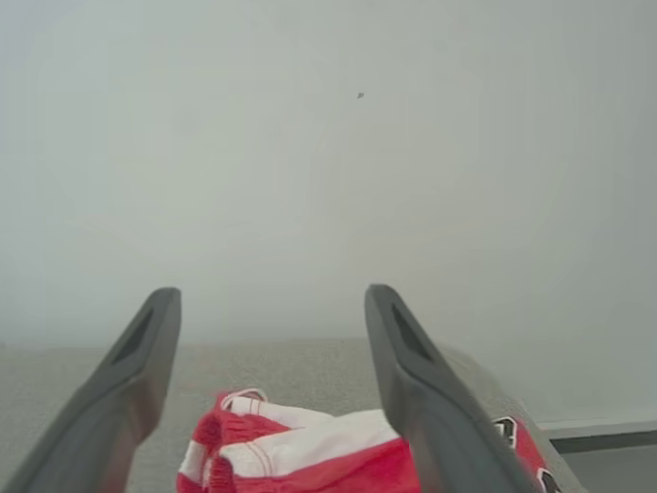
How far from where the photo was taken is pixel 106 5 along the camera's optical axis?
41.8 cm

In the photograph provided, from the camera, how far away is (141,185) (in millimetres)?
475

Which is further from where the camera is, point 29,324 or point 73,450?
point 29,324

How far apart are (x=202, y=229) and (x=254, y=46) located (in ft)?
0.618

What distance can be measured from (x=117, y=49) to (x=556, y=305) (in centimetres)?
57.8

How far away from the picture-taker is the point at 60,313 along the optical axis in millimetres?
506

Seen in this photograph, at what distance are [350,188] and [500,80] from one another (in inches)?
7.24

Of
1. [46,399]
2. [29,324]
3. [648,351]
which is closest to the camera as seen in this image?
[46,399]

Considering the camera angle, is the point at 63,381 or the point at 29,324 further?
the point at 29,324

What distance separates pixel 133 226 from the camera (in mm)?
488

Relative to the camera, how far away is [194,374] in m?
0.378

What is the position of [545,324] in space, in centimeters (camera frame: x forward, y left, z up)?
(61.7, -28.1, -10.1)

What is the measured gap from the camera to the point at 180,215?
49.2 cm

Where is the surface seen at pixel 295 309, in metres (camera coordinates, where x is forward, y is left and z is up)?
(0.553, 0.039, -0.076)

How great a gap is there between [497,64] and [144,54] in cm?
34.6

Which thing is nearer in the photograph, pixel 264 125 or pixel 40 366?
pixel 40 366

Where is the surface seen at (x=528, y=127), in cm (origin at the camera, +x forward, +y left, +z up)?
(52.3, -21.2, 12.5)

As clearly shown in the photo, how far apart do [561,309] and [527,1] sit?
360 millimetres

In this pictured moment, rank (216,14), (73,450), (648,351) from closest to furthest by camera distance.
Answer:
1. (73,450)
2. (216,14)
3. (648,351)

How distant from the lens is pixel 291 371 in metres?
0.401

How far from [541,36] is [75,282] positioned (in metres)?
0.551

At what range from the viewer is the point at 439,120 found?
1.658 feet

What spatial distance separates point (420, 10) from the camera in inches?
18.36
